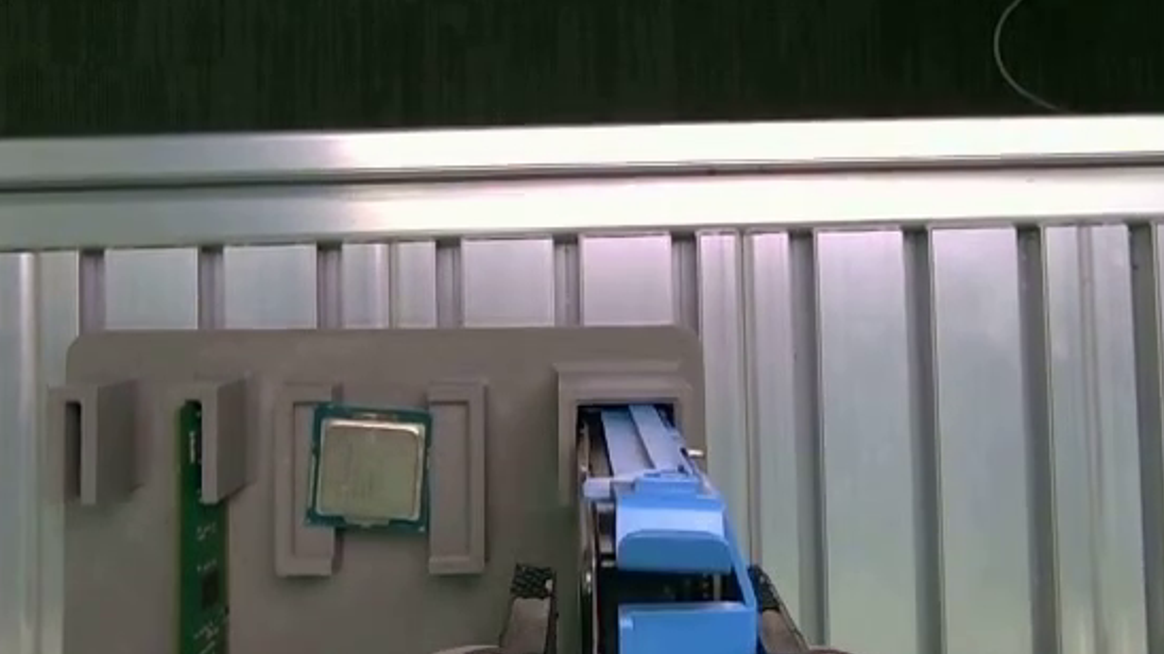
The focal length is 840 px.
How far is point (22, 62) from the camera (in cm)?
108.3
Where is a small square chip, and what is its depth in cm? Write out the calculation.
Pixel: (368, 461)
Opposite edges: (366, 526), (373, 410)
Span in the image = sqrt((373 - 366)^2 + (526 - 410)^2) = 116 px
Actual span ≈ 3.6 cm
Distance = focal length * actual span / span in the image = 840 * 3.6 / 116 = 26.1 cm
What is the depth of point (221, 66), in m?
1.09
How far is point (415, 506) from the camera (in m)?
0.26
